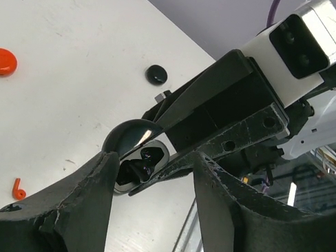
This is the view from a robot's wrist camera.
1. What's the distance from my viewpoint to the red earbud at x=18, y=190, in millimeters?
Approx. 375 millimetres
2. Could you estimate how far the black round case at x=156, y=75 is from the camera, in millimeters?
Approx. 598 millimetres
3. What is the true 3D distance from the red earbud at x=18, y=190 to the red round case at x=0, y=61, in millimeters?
Approx. 215 millimetres
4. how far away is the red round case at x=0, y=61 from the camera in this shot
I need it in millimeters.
Approx. 424 millimetres
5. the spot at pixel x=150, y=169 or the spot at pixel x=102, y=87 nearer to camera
The spot at pixel x=150, y=169
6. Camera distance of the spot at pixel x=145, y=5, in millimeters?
Approx. 702 millimetres
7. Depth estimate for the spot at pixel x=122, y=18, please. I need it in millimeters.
Approx. 639 millimetres
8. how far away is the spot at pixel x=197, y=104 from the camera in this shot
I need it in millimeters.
Approx. 203 millimetres
